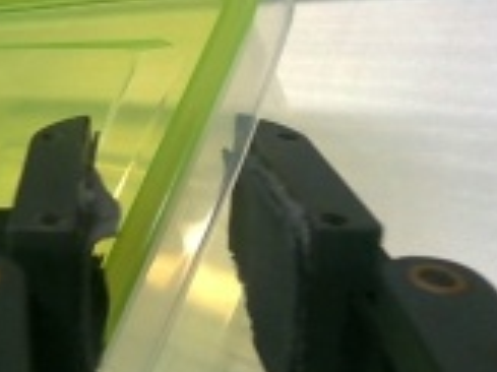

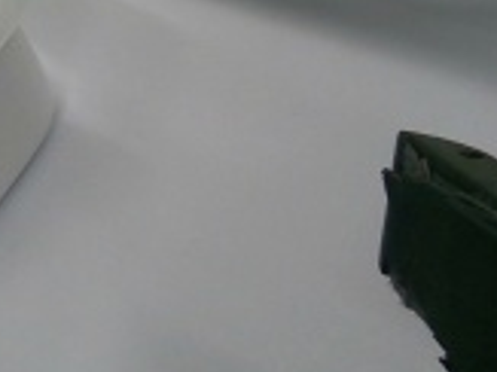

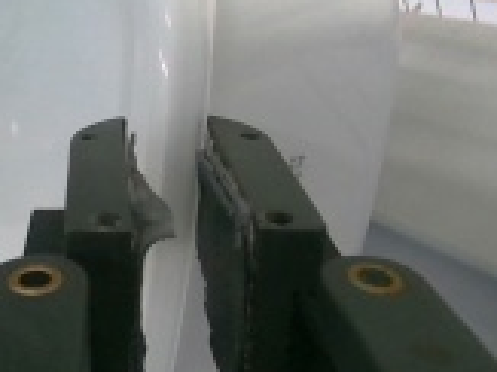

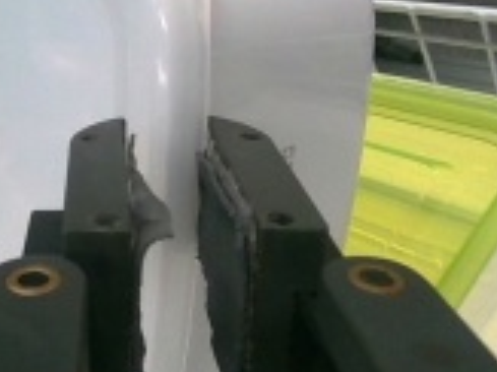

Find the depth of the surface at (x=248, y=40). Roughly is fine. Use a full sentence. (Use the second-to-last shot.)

The distance from the camera to the surface at (x=248, y=40) is 128 mm.

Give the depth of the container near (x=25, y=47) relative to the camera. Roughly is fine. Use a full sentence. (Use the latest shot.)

The picture puts the container near (x=25, y=47) at a depth of 151 mm.

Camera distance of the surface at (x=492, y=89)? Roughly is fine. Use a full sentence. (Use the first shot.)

From the look of it, the surface at (x=492, y=89) is 145 mm from the camera.

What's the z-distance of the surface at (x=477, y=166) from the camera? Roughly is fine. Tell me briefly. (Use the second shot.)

The surface at (x=477, y=166) is at a depth of 95 mm.

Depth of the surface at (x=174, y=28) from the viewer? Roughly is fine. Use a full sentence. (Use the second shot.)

The camera is separated from the surface at (x=174, y=28) by 250 mm.

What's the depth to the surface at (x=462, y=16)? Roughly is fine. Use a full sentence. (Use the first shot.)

Relative to the camera, the surface at (x=462, y=16) sits at a depth of 156 mm.

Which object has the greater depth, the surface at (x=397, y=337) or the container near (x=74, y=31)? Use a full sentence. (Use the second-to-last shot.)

Comparing the container near (x=74, y=31) and the surface at (x=397, y=337), the more distant object is the container near (x=74, y=31).

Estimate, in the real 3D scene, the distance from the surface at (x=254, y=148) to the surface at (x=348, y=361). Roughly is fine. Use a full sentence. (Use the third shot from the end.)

Measured point to point, the surface at (x=254, y=148) and the surface at (x=348, y=361) are 72 mm apart.

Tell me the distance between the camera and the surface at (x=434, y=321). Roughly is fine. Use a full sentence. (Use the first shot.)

Looking through the camera, the surface at (x=434, y=321) is about 67 mm away.

